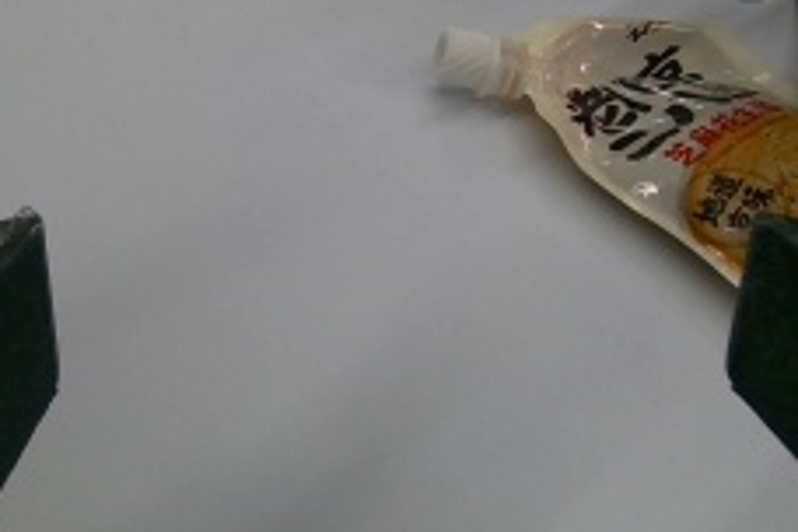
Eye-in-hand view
Q: To slide the packet at [687, 127] away from the white cap at [474, 68], which way should I push it, right or left, from the camera's view?
A: right
Q: Were the wrist camera rolled upside down about its lens axis, would the white cap at [474, 68] show up to the right or left of the packet at [687, 127]?
A: right
